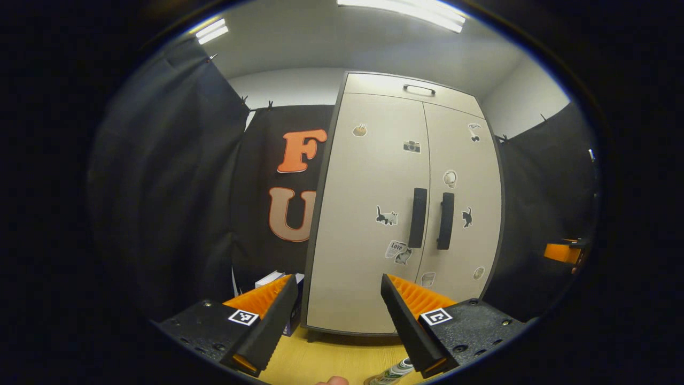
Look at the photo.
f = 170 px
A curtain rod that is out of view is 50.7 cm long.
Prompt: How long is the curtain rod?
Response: 50.7 cm

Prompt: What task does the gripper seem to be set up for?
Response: Possibly opening the cabinet doors

Prompt: Is the surface at column 344, row 134 nearer to the camera than the surface at column 394, row 254, or the other way round? Format: JSON
Response: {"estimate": "surface at column 394, row 254"}

Prompt: What's nearer the camera in this picture, the surface at column 379, row 254 or the surface at column 306, row 143? Format: JSON
Response: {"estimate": "surface at column 379, row 254"}

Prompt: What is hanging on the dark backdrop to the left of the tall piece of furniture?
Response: Two large letters, an F above a U, are hanging there.

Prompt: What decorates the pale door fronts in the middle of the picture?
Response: They are dotted with small stickers, including some shaped like cats.

Prompt: Straight-line distance, the cabinet at column 406, row 214 to the surface at column 379, row 254? Use cm. Format: JSON
Response: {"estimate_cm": 12}

Prompt: Let me know how far beyond the surface at column 455, row 272 the surface at column 460, row 154 sits along the viewing direction. Use cm. Format: JSON
Response: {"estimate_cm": 5}

